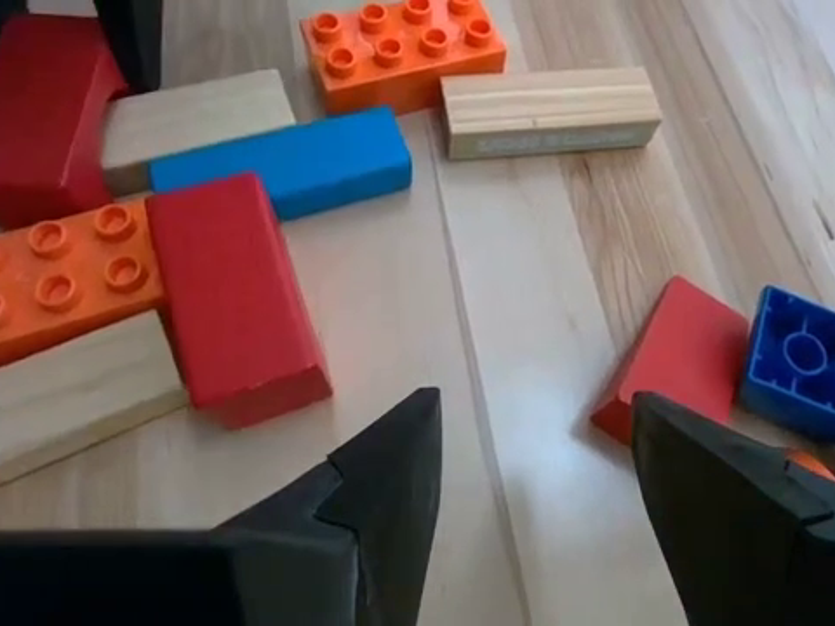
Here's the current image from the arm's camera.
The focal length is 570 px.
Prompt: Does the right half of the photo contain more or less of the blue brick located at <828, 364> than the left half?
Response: more

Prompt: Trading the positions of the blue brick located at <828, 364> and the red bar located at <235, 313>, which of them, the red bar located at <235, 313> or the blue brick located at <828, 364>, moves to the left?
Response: the blue brick

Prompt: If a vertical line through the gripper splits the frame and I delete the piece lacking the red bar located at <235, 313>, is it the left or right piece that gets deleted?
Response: right

